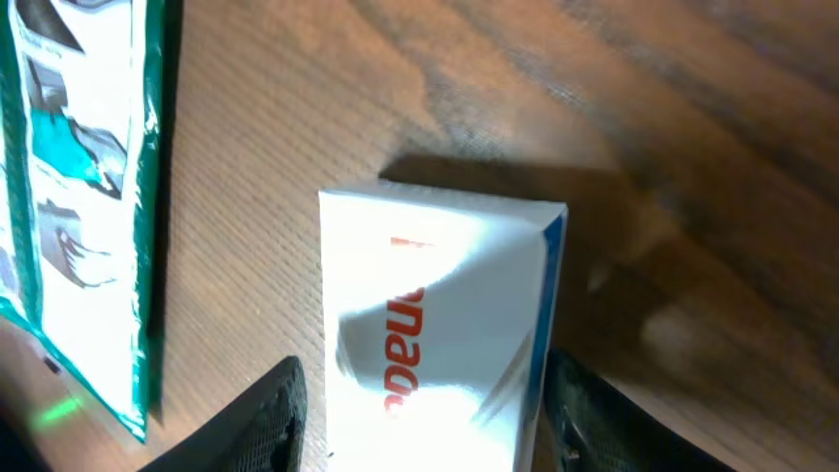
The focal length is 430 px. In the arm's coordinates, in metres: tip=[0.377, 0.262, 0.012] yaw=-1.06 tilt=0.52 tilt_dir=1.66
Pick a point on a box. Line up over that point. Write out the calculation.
Box: at (441, 260)
Spot straight below the gripper: (414, 390)
Offset right in the image ≈ 0.006 m
Offset up in the image ≈ 0.032 m
Image right, in the arm's axes = (cos(yaw), sin(yaw)) = (cos(-1.06), sin(-1.06)) = (0.489, -0.872)
Image up, in the arm's axes = (-sin(yaw), cos(yaw)) = (0.872, 0.489)
Move = offset right * image right + offset up * image up = 0.006 * (0.489, -0.872) + 0.032 * (0.872, 0.489) = (0.031, 0.010) m
Target = tip + move = (0.377, 0.262) + (0.031, 0.010) = (0.408, 0.272) m
Distance to move = sqrt(0.031^2 + 0.010^2) = 0.033 m
Lined up to begin with (within 0.02 m)? 0.033 >= 0.02, so no
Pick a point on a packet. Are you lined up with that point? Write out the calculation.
Packet: at (83, 45)
Spot straight below the gripper: (414, 390)
Offset right in the image ≈ -0.127 m
Offset up in the image ≈ 0.084 m
Image right, in the arm's axes = (cos(yaw), sin(yaw)) = (cos(-1.06), sin(-1.06)) = (0.489, -0.872)
Image up, in the arm's axes = (-sin(yaw), cos(yaw)) = (0.872, 0.489)
Move = offset right * image right + offset up * image up = -0.127 * (0.489, -0.872) + 0.084 * (0.872, 0.489) = (0.011, 0.152) m
Target = tip + move = (0.377, 0.262) + (0.011, 0.152) = (0.388, 0.414) m
Distance to move = sqrt(0.011^2 + 0.152^2) = 0.152 m
Lined up (within 0.02 m)? 0.152 >= 0.02, so no
